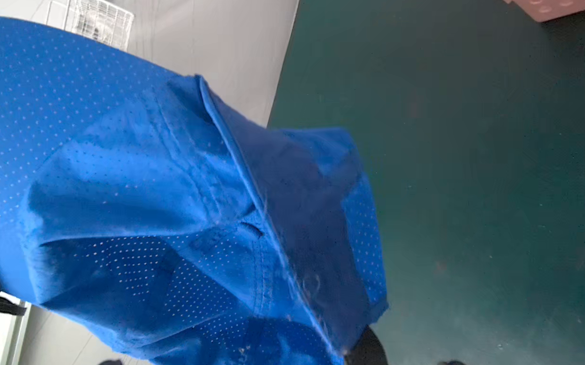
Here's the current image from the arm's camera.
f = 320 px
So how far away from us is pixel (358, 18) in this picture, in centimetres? 56.4 centimetres.
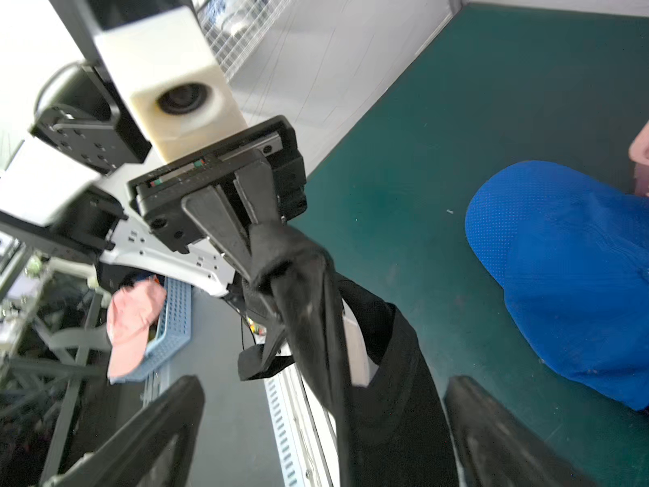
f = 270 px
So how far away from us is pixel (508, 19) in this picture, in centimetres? 59.0 centimetres.
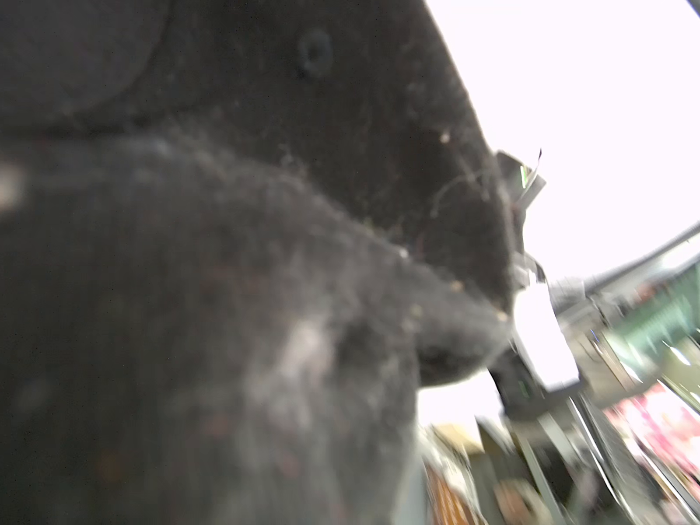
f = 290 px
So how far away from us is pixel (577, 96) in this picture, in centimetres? 60.4 centimetres.
